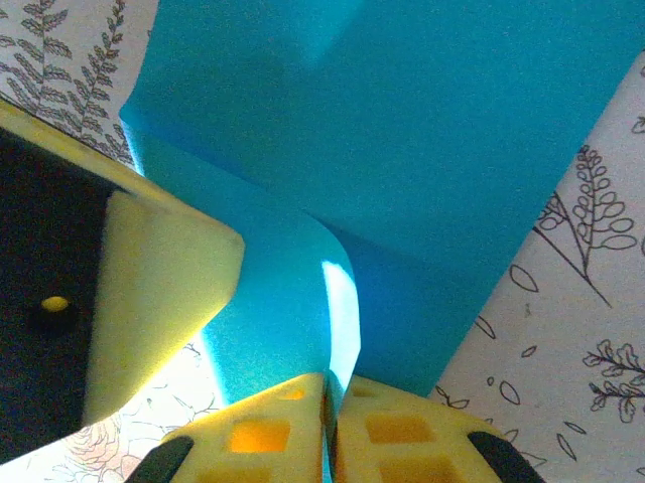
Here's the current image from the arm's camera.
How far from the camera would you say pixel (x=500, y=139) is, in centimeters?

Approx. 7.2cm.

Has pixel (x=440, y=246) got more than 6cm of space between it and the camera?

Yes.

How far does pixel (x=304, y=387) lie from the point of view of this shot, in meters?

Approx. 0.081m.

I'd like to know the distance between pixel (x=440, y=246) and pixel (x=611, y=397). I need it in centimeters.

Approx. 4.2cm.

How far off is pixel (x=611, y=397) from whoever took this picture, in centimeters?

Approx. 7.2cm.

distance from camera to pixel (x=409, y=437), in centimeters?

Approx. 7.1cm.

